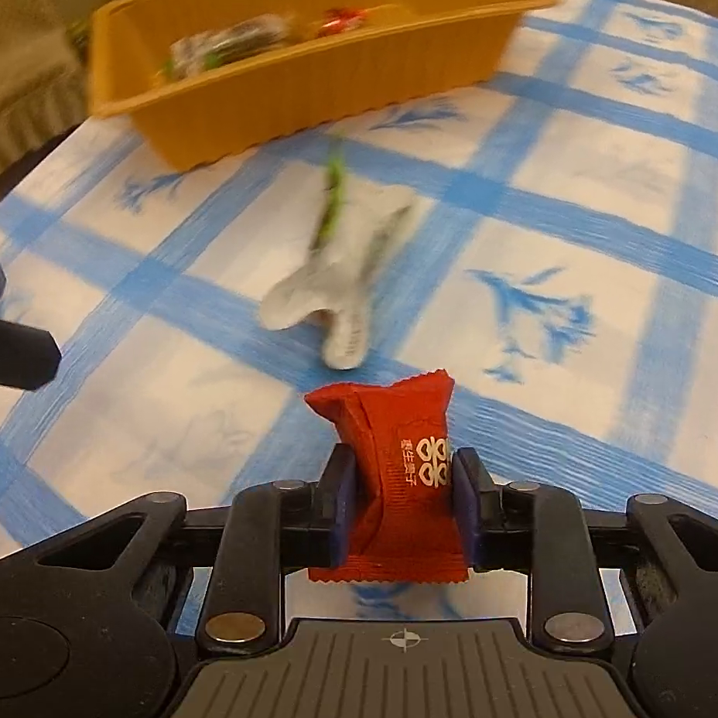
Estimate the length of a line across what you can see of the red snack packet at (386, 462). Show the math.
Real span ≈ 4.9 cm
Edge pixels: (385, 386), (388, 582)
Apparent span = √((388 − 385)² + (582 − 386)²) = 196 px
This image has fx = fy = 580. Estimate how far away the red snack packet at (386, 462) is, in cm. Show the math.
Depth = focal length × real span ÷ apparent span = 580 × 4.9 ÷ 196 = 14.5 cm
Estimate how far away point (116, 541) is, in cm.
7.7
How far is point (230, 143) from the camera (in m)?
0.31
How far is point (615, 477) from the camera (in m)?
0.19
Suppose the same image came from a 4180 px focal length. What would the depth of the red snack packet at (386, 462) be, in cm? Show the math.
Depth = focal length × real span ÷ apparent span = 4180 × 4.9 ÷ 196 = 104.5 cm
